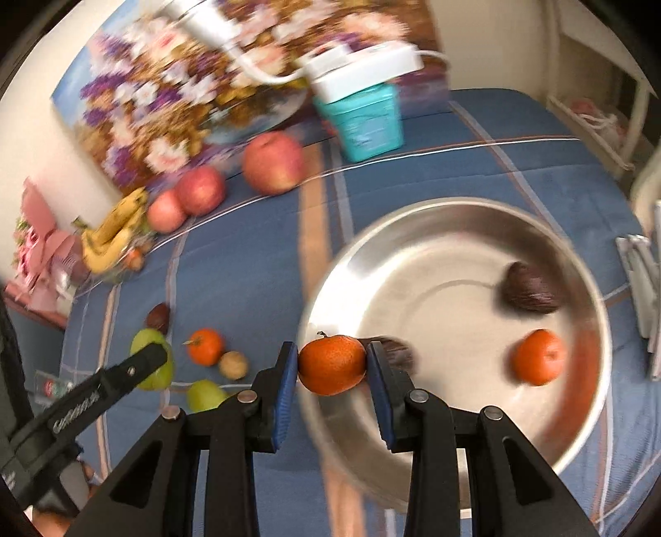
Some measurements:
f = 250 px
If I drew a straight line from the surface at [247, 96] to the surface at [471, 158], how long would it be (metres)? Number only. 0.285
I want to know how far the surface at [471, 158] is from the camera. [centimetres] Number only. 22.1
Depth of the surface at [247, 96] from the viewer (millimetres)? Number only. 251
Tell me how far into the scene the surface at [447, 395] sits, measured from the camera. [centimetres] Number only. 14.8
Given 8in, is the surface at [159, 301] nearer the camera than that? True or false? false
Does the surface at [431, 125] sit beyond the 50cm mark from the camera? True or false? false
